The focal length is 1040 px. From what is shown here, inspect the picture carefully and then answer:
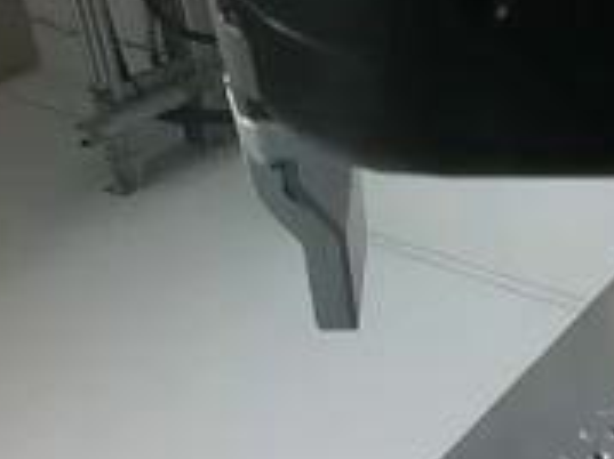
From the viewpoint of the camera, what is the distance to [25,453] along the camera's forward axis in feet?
5.204

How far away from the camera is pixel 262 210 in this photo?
2.094 m

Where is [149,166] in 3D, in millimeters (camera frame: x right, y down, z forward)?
(-333, -136, 2317)

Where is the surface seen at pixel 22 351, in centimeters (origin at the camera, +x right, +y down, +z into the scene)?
(-45.9, 20.0, 179.7)

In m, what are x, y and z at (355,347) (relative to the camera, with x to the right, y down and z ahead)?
(0.076, 0.190, 1.675)

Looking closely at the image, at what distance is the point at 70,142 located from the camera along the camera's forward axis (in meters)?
2.455

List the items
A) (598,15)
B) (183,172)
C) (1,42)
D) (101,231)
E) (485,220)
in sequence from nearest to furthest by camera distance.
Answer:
1. (598,15)
2. (485,220)
3. (101,231)
4. (183,172)
5. (1,42)

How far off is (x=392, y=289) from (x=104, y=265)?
1.806ft

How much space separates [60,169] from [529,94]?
7.618ft

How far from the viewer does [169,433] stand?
5.169 feet

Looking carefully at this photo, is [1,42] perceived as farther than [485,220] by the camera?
Yes

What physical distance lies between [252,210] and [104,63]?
39.5 cm

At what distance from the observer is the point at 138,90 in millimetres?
2154

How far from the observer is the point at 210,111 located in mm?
2265

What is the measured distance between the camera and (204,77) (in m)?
2.237

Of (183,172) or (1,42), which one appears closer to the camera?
(183,172)

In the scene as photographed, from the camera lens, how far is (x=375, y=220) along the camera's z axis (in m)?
1.888

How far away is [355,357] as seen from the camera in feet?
5.422

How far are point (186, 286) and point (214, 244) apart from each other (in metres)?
0.136

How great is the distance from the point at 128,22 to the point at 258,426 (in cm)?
99.9

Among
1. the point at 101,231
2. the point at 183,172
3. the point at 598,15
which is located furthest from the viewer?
the point at 183,172

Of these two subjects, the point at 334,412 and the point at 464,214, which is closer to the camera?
the point at 334,412

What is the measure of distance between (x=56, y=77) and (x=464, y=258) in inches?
55.87
